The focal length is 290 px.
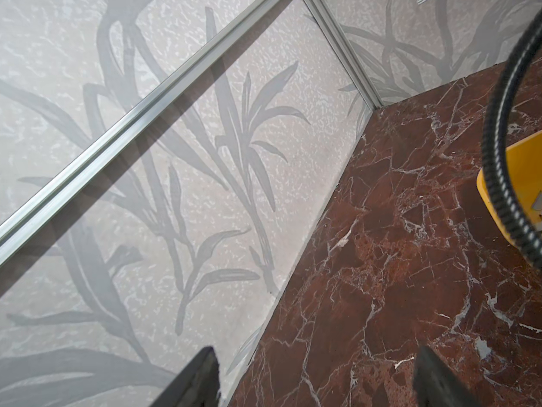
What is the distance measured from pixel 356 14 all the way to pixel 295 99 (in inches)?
10.78

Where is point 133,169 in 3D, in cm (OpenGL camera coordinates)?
(-21.7, 5.3, -51.1)

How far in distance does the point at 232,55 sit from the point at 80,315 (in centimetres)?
50.5

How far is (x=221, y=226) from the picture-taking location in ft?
1.918

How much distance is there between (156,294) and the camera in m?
0.514

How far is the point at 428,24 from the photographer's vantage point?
25.11 inches

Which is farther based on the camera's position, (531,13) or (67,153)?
(531,13)

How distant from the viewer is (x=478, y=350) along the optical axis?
286mm

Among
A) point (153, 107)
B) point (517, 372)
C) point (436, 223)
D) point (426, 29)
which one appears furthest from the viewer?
point (426, 29)

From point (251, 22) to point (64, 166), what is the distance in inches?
16.71

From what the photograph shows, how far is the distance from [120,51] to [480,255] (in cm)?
61.6

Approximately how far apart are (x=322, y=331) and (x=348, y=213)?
23.4cm

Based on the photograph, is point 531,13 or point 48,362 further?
point 531,13

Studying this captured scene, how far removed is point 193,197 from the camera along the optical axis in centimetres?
56.1

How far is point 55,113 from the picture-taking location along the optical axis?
1.518 feet

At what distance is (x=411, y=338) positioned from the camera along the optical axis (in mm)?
347

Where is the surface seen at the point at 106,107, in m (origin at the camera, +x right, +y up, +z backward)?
(-0.251, 0.142, -0.496)

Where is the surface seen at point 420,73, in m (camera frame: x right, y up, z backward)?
(0.410, 0.333, -0.730)

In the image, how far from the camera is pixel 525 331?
26.4cm

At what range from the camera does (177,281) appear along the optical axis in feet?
1.754

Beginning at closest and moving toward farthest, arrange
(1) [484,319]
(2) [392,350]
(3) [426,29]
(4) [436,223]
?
(1) [484,319], (2) [392,350], (4) [436,223], (3) [426,29]

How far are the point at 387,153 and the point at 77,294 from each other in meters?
0.608
